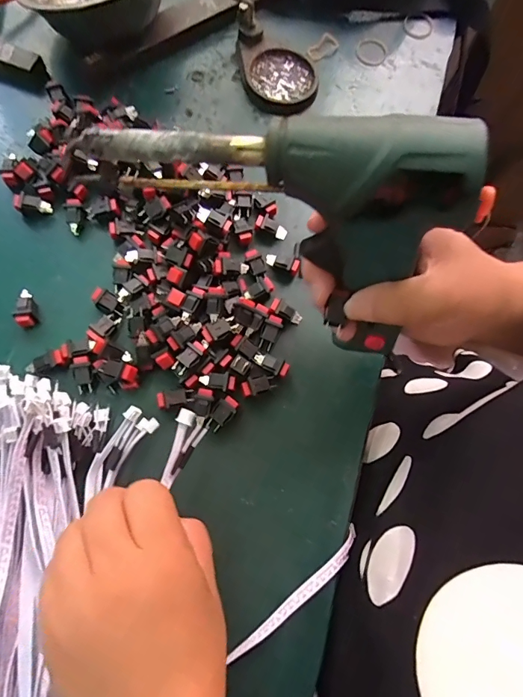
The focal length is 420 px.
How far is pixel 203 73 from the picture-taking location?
15.19 inches

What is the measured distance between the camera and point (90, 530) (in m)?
0.208

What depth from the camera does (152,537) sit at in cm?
19.8

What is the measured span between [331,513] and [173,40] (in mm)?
430

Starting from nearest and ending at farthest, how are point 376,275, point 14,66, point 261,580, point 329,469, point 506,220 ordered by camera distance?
point 376,275 < point 261,580 < point 329,469 < point 14,66 < point 506,220

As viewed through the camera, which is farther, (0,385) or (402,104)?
(402,104)

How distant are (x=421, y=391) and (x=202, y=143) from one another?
0.273m

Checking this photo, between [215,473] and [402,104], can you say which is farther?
[402,104]

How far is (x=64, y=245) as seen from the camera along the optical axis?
12.82 inches

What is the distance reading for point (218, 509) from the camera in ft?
0.932

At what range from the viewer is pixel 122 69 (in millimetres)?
368

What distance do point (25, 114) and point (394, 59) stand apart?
1.133 feet

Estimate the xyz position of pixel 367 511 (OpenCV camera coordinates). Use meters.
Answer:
(0.070, 0.107, 0.280)

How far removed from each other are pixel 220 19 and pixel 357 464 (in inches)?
16.30

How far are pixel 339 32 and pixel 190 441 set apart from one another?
1.367ft

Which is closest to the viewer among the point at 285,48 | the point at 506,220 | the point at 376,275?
the point at 376,275

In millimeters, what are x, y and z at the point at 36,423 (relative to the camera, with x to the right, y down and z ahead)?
(-135, 46, 254)

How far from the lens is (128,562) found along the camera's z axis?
18.9 cm

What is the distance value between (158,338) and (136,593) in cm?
15.5

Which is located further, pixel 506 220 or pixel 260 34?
pixel 506 220

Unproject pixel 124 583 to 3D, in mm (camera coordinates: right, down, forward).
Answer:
(-58, 101, 181)

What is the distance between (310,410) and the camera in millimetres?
309

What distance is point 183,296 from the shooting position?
298 mm
